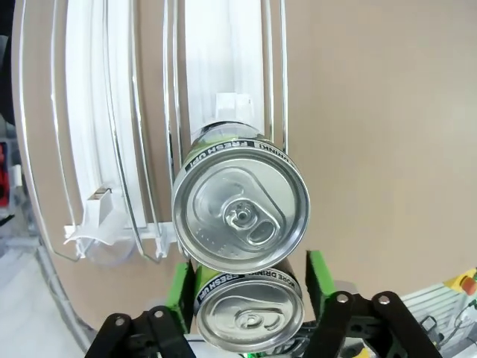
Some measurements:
Q: 2 centimeters of clearance, enough for the can at pixel column 241, row 199? Reply YES or NO.
A: NO
Q: Need depth of the can at pixel column 241, row 199 from the camera. Measure in cm.
A: 10.2
